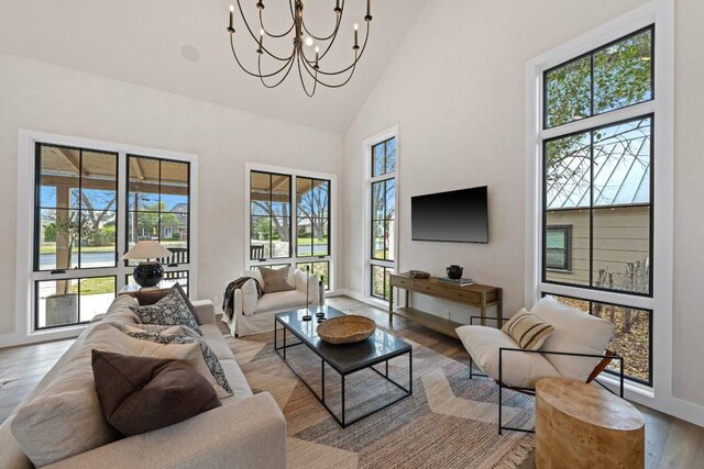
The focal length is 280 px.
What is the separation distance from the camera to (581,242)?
8.61ft

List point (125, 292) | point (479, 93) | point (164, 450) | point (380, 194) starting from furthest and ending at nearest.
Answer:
point (380, 194)
point (479, 93)
point (125, 292)
point (164, 450)

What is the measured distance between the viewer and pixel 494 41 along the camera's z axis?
3160mm

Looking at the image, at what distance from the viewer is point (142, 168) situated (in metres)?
3.94

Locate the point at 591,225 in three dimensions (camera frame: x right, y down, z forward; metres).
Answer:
(2.15, -0.08, 2.55)

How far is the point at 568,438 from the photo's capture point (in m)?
1.43

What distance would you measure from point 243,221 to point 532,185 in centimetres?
401

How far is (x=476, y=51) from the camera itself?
3.34 m

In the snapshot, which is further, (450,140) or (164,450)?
(450,140)

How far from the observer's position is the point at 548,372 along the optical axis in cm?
188

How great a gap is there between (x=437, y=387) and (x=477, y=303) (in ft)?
3.18

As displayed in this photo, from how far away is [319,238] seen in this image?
5.50 m

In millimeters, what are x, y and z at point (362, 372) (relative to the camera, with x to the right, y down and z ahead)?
(96, 1274, 2605)

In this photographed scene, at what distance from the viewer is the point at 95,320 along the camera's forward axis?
2418mm

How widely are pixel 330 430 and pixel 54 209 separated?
4.13m

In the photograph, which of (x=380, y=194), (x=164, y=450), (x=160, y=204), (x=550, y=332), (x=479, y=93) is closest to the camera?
(x=164, y=450)

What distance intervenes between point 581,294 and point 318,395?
2486 millimetres

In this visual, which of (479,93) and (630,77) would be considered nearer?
(630,77)

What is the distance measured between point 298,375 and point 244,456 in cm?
154

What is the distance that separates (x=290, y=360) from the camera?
2.85 metres

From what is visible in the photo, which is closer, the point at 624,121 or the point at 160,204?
the point at 624,121

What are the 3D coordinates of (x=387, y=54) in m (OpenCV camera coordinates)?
(0.56, -2.83, 4.44)

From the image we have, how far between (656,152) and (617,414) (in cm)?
191
